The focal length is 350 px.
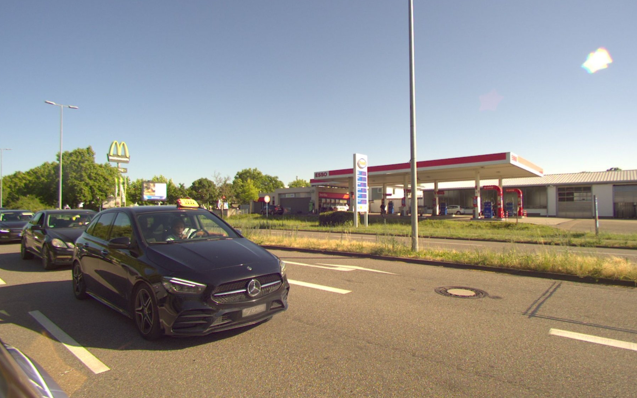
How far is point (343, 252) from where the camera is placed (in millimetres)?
10707

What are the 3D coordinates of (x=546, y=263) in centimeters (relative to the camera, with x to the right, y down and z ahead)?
(482, 131, 745)

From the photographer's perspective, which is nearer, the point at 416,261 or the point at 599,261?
the point at 599,261

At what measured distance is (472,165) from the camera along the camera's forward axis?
32.8 metres

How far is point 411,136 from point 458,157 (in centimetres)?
2620

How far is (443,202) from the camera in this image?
4704 cm

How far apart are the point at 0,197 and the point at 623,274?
68019 mm

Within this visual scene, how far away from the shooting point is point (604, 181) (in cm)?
4451

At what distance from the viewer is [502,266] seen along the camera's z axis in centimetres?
786

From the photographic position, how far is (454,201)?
57169 millimetres

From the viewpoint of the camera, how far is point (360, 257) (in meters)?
10.1

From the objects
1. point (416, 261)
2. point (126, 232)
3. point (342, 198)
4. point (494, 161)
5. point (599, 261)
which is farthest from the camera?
point (342, 198)

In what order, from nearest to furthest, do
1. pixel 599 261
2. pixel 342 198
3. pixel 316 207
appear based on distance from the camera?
pixel 599 261
pixel 316 207
pixel 342 198

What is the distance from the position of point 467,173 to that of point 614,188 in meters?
21.2

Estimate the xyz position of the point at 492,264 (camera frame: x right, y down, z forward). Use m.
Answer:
(3.97, 1.46, 8.06)

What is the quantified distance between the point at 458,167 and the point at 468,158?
120 centimetres

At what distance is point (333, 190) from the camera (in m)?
58.1

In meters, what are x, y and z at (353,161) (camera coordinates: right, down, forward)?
(3.11, -3.22, 31.24)

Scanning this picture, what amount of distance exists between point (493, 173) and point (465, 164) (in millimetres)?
9150

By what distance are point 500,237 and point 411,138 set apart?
514 inches

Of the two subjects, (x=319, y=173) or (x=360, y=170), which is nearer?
(x=360, y=170)

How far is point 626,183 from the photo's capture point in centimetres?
4326

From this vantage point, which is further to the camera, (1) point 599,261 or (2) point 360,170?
(2) point 360,170
